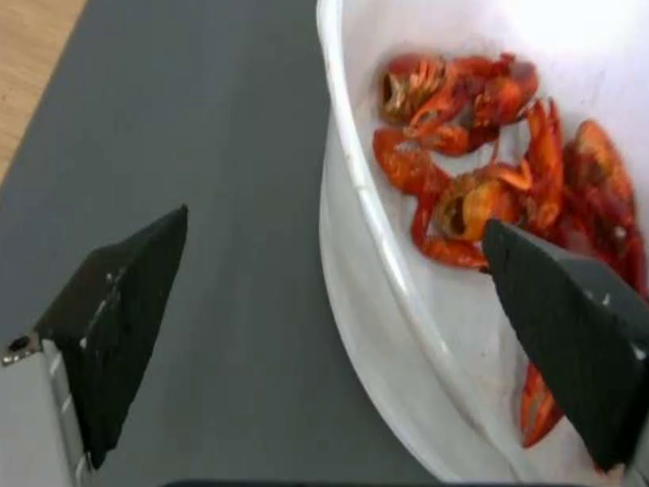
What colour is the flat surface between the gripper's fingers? Dark grey
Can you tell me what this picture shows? A gripper with two dark fingers is held over a white container of red crayfish pieces, which sits beside a dark grey surface.
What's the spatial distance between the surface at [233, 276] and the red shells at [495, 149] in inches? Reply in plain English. distance from the surface at [233, 276] to the red shells at [495, 149] is roughly 6.1 inches
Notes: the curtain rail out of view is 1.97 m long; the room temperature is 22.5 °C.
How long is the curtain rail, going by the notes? The curtain rail is 1.97 m long.
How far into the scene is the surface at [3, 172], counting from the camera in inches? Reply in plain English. From the lens, the surface at [3, 172] is about 6.7 inches away.
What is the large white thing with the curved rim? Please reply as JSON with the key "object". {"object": "bowl"}
